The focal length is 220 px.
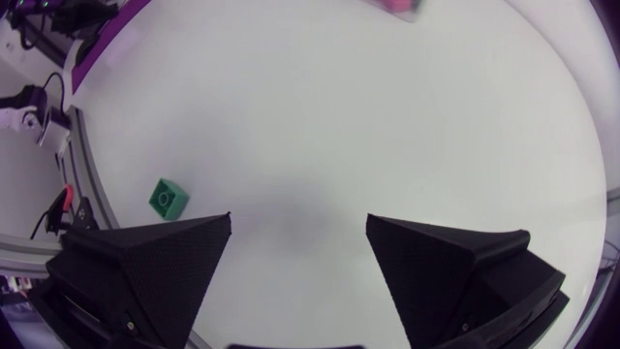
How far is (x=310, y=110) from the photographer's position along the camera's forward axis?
0.215 meters

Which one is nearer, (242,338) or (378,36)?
(242,338)

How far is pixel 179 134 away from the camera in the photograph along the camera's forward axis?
0.752 feet

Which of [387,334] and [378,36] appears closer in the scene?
[387,334]

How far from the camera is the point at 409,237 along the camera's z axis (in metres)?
0.067

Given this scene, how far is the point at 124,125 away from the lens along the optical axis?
25.1cm

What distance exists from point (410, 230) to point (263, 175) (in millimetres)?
155

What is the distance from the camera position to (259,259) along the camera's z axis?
18.4cm

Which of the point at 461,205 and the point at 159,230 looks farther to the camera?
the point at 461,205

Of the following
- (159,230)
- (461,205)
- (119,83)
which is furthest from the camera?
(119,83)

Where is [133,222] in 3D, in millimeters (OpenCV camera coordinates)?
(-210, 74, 209)

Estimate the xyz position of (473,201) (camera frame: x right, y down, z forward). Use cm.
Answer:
(17.4, 3.8, 17.1)

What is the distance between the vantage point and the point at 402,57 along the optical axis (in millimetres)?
221

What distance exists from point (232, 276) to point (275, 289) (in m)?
0.042

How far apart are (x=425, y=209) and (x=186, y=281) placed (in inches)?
7.61

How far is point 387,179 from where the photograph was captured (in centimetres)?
18.9

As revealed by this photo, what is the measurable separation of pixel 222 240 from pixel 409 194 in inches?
6.38

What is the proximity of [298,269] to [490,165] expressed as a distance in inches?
9.03

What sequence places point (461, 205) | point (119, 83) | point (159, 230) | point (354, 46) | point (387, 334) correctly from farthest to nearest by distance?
point (119, 83)
point (354, 46)
point (461, 205)
point (387, 334)
point (159, 230)

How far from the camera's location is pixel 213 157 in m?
0.215

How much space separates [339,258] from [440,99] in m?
0.197

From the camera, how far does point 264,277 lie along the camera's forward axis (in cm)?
17.9

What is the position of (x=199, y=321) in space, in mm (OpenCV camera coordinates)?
(-109, 168, 171)
